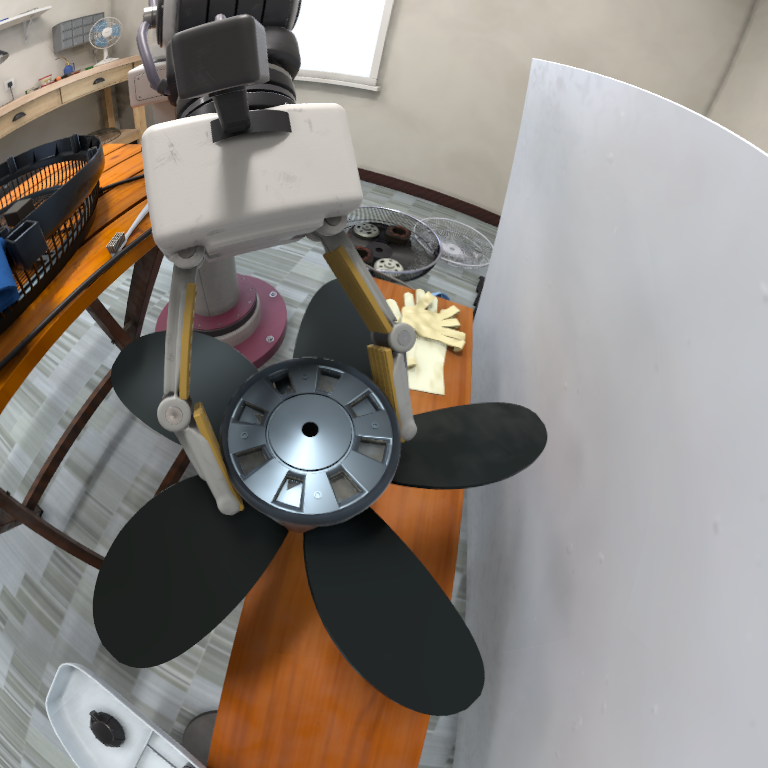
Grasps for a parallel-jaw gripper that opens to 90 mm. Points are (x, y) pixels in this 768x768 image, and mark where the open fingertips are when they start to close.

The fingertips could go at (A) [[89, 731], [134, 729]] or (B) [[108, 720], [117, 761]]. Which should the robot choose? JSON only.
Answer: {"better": "A", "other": "finger_hits_object"}

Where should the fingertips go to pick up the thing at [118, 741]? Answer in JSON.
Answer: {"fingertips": [[90, 703], [127, 751]]}

